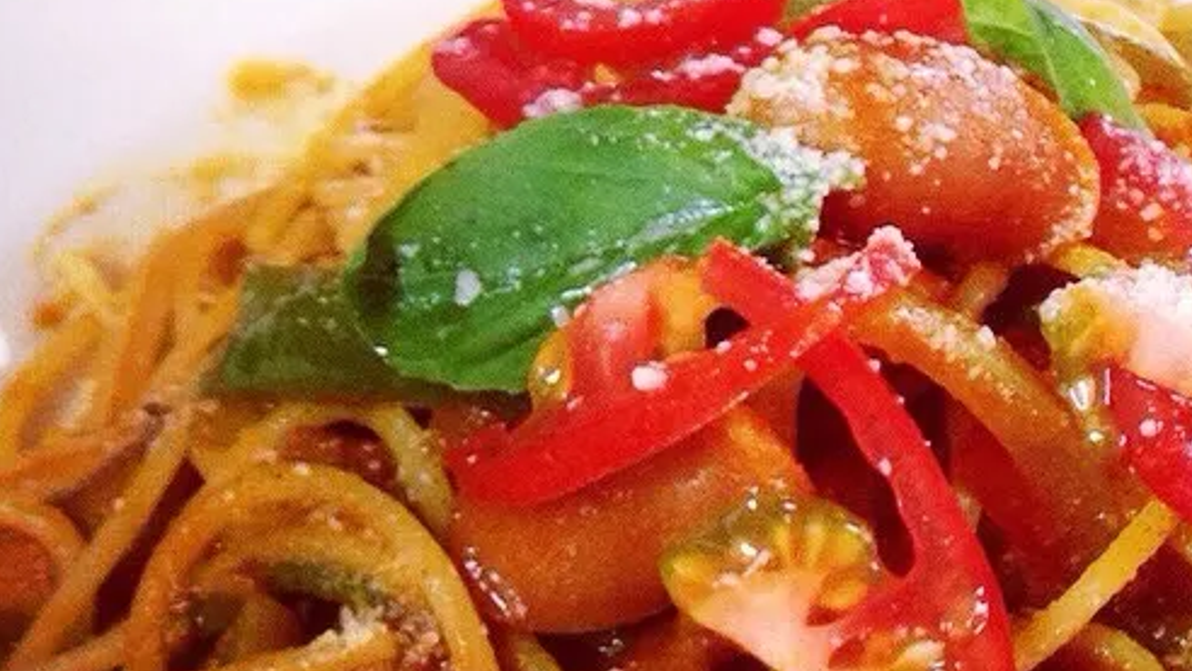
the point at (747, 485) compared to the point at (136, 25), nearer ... The point at (747, 485)
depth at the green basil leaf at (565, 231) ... 30.6 cm
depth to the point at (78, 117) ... 36.9 cm
